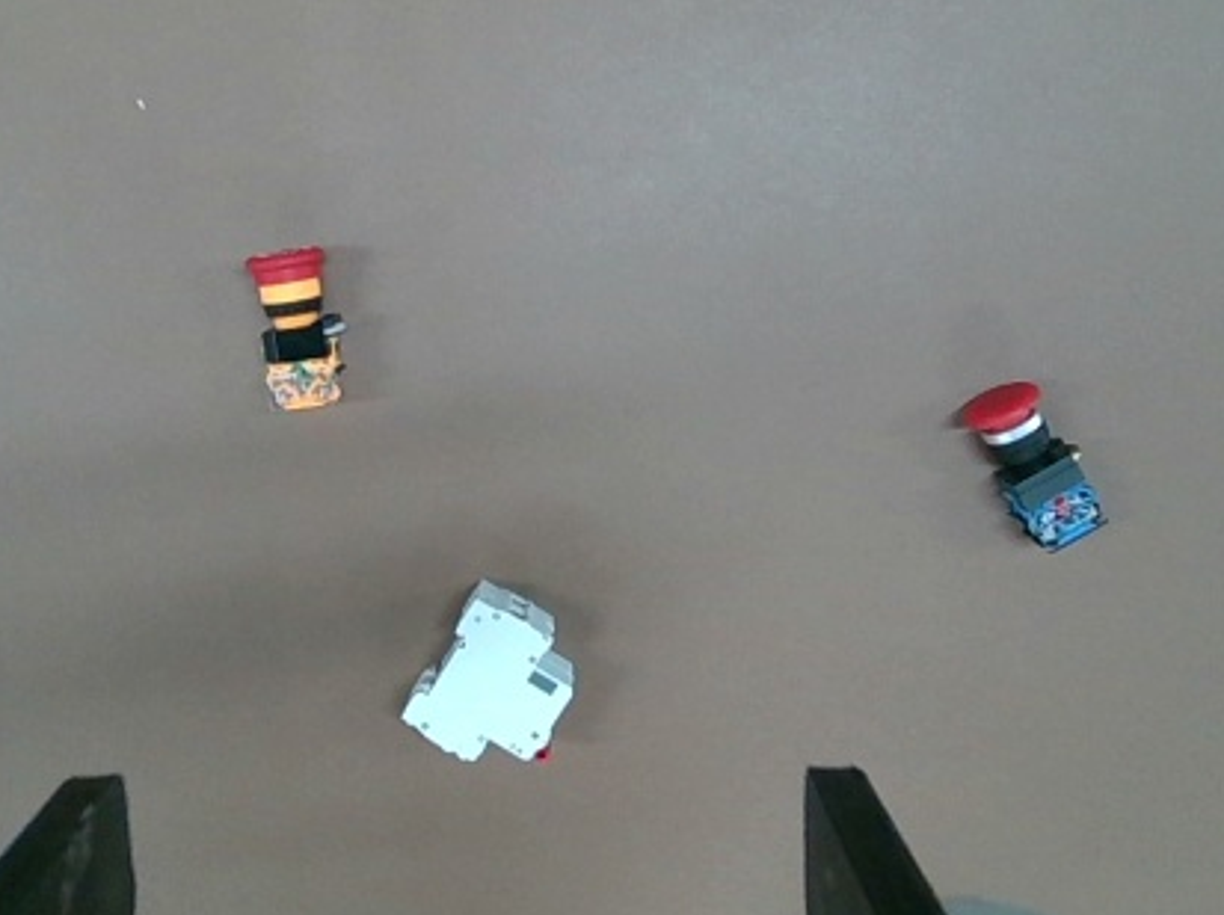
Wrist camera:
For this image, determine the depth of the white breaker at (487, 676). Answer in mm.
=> 563mm.
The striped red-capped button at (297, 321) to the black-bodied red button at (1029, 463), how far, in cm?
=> 35.9cm.
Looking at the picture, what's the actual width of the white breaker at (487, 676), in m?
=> 0.066m.
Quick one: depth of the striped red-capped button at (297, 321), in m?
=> 0.554m.
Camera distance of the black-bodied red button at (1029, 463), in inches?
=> 21.7in.
